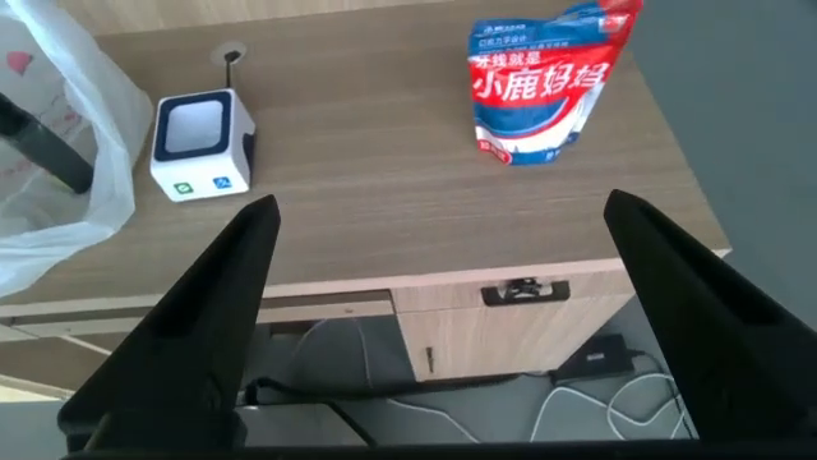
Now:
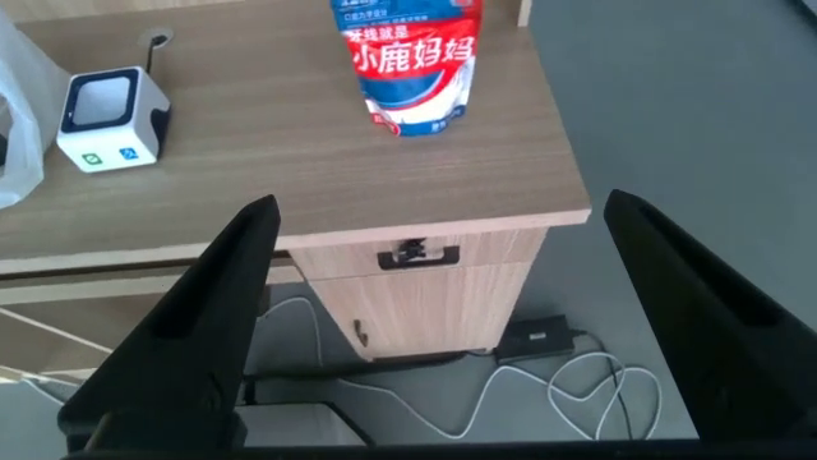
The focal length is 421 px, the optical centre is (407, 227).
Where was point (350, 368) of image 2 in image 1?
[397, 388]
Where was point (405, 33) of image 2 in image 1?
[536, 59]
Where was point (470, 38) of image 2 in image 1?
[604, 65]
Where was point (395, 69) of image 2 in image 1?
[520, 97]
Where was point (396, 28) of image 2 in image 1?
[528, 54]
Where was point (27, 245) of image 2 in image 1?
[121, 282]
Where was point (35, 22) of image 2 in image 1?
[102, 37]
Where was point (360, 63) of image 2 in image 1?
[481, 89]
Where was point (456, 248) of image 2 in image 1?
[565, 283]
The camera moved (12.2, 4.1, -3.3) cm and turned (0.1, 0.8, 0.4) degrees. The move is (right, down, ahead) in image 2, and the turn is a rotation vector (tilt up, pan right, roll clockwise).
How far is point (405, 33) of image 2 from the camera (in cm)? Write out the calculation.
In image 1: (536, 59)
Lens distortion: small
Corrected for the turn = (536, 59) rotated by (-0.1, -0.8, -0.4) degrees = (528, 60)
Shift in x = 528 - 405 = 123 px
Pixels from centre = 528 - 407 = 121 px
Depth = (focal length * move right - pixels from centre * move ahead) / shift = (421 * 12.2 - 121 * (-3.3)) / 123 = (5136.2 - (-399.3)) / 123 = 5535.5 / 123 = 45.0 cm
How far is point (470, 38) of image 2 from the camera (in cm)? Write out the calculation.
In image 1: (604, 65)
Lens distortion: small
Corrected for the turn = (604, 65) rotated by (-0.1, -0.8, -0.4) degrees = (596, 66)
Shift in x = 596 - 470 = 126 px
Pixels from centre = 596 - 407 = 189 px
Depth = (focal length * move right - pixels from centre * move ahead) / shift = (421 * 12.2 - 189 * (-3.3)) / 126 = (5136.2 - (-623.7)) / 126 = 5759.9 / 126 = 45.7 cm
